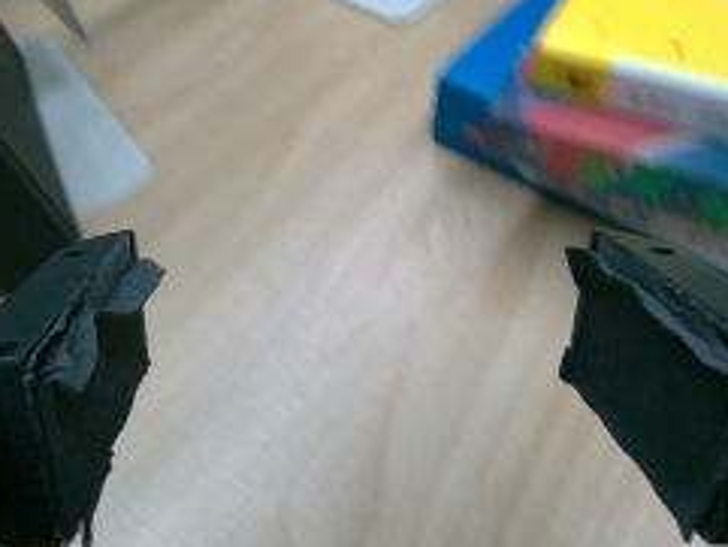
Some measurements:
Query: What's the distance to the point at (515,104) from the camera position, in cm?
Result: Estimated at 18.9cm.
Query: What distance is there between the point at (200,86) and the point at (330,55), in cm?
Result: I'd say 5.8cm.
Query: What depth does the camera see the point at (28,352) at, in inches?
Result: Estimated at 2.7in.
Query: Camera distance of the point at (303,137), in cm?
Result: It's 25.8cm away.
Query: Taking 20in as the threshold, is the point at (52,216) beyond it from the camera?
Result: no
